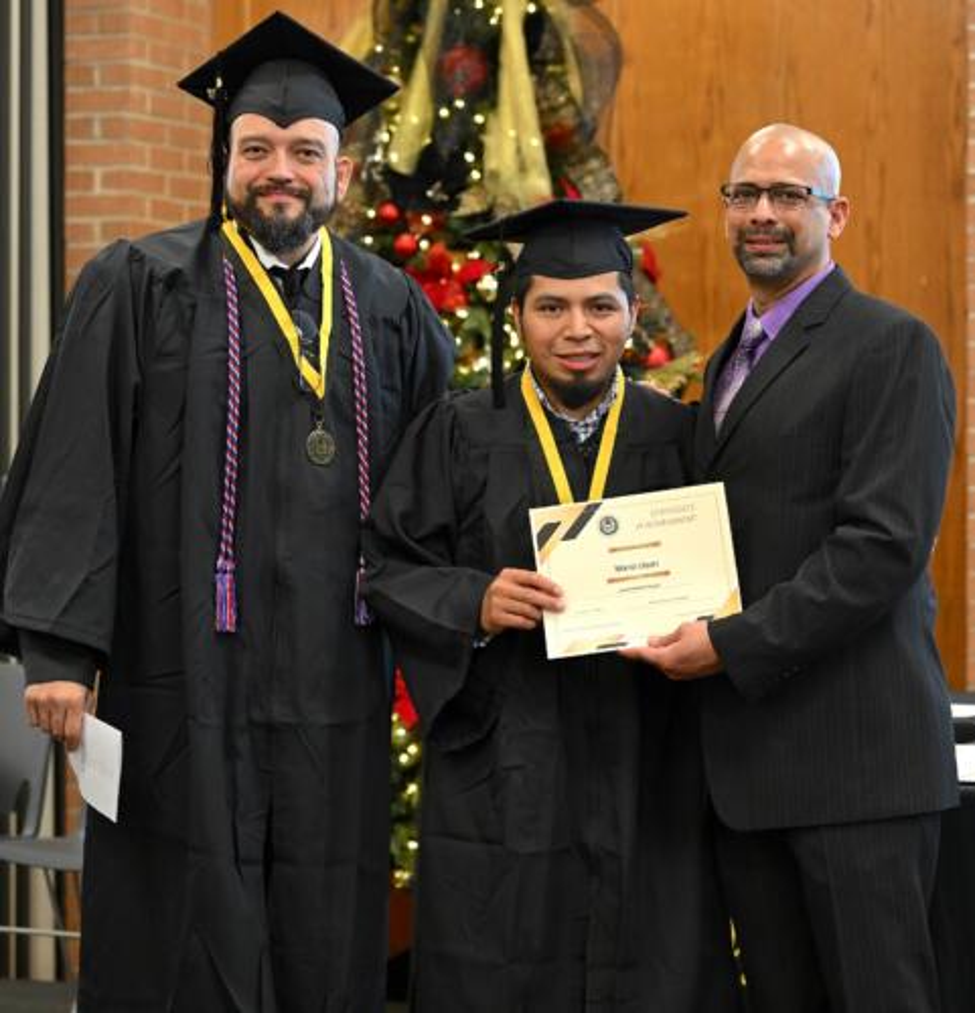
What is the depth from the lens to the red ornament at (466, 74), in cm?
589.8
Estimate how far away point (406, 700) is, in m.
5.785
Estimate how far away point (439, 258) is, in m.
5.852
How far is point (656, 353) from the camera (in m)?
5.891
